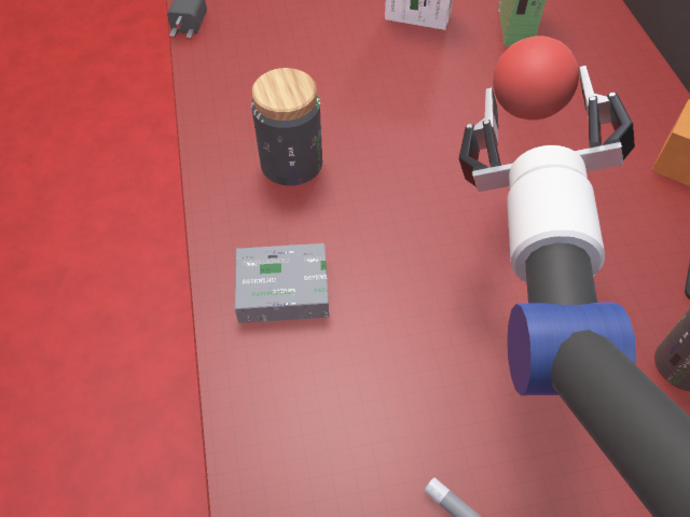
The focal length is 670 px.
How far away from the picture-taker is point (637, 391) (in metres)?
0.337

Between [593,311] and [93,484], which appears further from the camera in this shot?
[93,484]

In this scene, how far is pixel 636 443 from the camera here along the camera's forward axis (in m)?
0.313

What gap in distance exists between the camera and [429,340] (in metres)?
0.633

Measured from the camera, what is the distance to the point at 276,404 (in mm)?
598

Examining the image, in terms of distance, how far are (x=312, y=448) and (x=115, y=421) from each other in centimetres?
91.3

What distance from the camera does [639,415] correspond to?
322mm

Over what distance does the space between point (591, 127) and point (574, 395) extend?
24.5 cm

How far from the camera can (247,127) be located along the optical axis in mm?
793

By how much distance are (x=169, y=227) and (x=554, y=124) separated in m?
1.082

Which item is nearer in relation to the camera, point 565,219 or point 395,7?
point 565,219

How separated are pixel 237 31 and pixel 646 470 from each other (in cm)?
76.5

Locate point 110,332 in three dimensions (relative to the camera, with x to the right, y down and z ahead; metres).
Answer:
(-0.514, 0.162, 1.476)

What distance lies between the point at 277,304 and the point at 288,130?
0.174 meters

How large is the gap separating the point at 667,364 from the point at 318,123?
400mm

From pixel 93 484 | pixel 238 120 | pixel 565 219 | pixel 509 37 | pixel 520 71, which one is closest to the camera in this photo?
pixel 565 219

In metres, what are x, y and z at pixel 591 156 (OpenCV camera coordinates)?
(0.189, -0.078, 0.516)

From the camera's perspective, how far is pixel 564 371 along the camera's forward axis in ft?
1.253

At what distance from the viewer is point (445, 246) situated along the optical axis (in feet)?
2.281

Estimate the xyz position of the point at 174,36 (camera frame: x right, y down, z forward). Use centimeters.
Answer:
(-22.2, -29.0, 87.7)

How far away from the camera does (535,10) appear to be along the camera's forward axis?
2.719 feet

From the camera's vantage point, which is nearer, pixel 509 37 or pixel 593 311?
pixel 593 311

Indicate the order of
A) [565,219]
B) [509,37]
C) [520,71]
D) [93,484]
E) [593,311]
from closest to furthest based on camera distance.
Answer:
1. [593,311]
2. [565,219]
3. [520,71]
4. [509,37]
5. [93,484]
